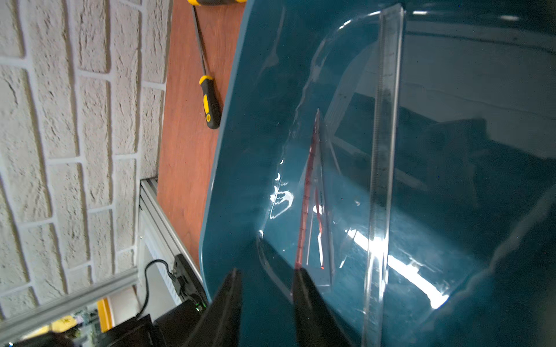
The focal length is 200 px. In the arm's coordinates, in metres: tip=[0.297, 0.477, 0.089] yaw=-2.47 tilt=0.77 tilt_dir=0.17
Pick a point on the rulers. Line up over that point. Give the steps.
Rulers: pixel (382, 180)
Spot straight below the gripper: (332, 233)
Gap right in the picture ≈ 0.031 m
Gap up in the picture ≈ 0.042 m
Picture right, in the arm's axes = (cos(yaw), sin(yaw)) = (cos(-2.47), sin(-2.47)) = (-0.783, -0.622)
Picture up, in the arm's axes = (-sin(yaw), cos(yaw)) = (0.622, -0.783)
Move = gap right × picture right + gap up × picture up = 0.031 × (-0.783, -0.622) + 0.042 × (0.622, -0.783) = (0.002, -0.052) m
New position = tip + move = (0.297, 0.477) + (0.002, -0.052) = (0.299, 0.425) m
Length of the move = √(0.002² + (-0.052)²) = 0.052 m
Lined up before moving (within 0.02 m)? 0.052 ≥ 0.02, so no
